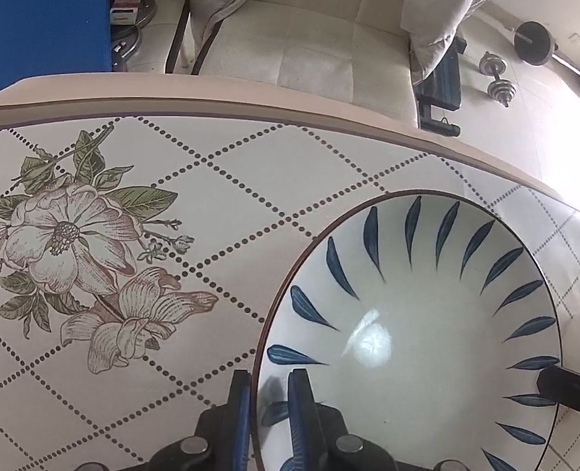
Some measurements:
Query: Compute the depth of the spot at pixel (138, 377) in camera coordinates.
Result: 166 mm
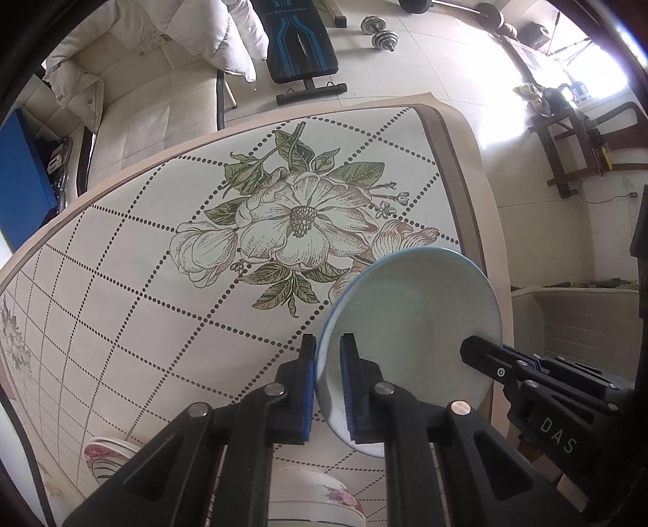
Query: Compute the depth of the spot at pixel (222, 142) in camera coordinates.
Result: 159 mm
